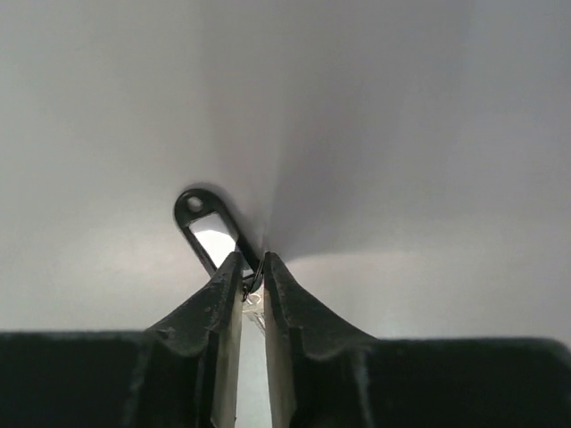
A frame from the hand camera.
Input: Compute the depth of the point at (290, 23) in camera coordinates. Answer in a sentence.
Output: Seen from the camera, the point at (290, 23) lies at a depth of 115 millimeters.
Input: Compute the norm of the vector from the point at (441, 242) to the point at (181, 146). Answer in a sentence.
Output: The real-world distance between the point at (441, 242) and the point at (181, 146) is approximately 100 millimeters.
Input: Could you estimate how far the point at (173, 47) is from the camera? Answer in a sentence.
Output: The point at (173, 47) lies at roughly 120 millimeters from the camera.
